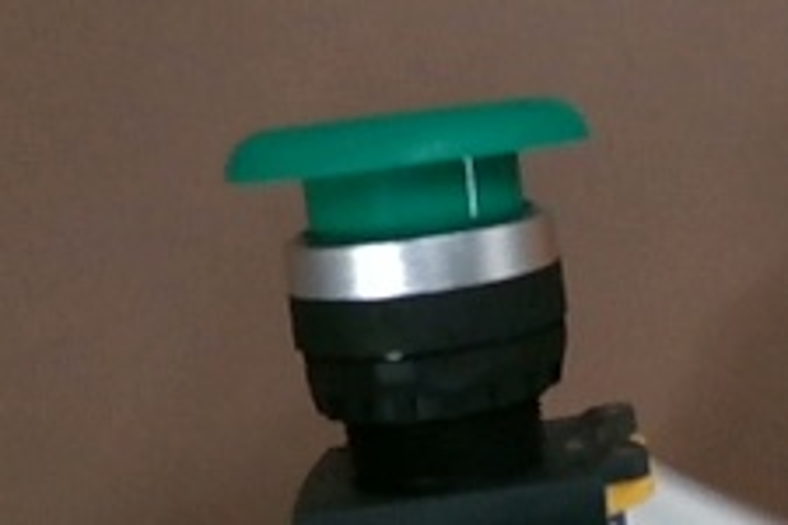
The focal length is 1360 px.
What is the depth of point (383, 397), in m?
0.133
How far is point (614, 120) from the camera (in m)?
0.357
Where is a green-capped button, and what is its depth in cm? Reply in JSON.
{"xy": [415, 169], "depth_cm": 13.3}
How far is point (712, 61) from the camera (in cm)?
35.8
